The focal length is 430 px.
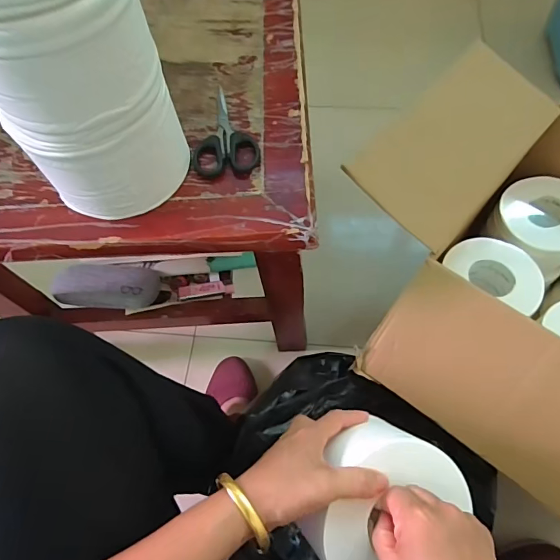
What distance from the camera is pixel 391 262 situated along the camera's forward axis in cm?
74.0

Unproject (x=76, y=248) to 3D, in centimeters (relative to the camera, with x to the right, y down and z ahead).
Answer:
(-19.3, -3.0, 40.8)

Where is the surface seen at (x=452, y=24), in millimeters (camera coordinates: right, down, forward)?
(428, -631, 1067)

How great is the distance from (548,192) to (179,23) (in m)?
0.566

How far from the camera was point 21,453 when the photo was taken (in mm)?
333

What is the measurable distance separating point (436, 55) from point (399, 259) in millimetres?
588

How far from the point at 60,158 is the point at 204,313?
1.059ft

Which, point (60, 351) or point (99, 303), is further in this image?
point (99, 303)

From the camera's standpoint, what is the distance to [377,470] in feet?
1.098

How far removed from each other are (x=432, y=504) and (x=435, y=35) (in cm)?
108.9

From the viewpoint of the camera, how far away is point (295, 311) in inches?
23.29

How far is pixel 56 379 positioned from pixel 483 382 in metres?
0.426

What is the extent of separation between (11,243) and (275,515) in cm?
33.7

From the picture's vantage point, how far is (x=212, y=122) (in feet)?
1.537

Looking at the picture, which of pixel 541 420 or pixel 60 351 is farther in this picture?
pixel 541 420

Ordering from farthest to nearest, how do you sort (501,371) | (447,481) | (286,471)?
(501,371)
(447,481)
(286,471)

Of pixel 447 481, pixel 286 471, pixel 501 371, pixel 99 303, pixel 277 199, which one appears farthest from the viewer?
pixel 99 303

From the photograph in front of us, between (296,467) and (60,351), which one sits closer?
(296,467)

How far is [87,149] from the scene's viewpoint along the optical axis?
338 mm

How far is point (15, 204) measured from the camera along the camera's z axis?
427mm

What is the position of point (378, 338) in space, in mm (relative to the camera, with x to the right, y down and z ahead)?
(118, 70, 515)

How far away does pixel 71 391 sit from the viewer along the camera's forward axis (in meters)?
0.364

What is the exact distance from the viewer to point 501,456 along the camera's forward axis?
1.515 ft
